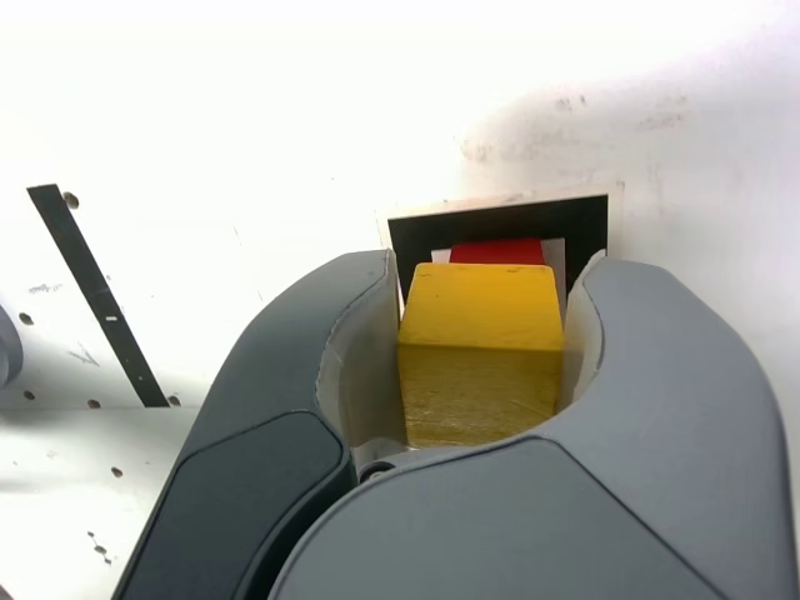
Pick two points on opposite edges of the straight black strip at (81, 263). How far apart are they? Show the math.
Actual span ≈ 14.8 cm
Edge pixels: (40, 186), (157, 407)
Span in pixels = √((157 − 40)² + (407 − 186)²) = 250 px
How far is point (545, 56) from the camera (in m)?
0.186
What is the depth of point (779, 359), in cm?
22.8
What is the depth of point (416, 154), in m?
0.213
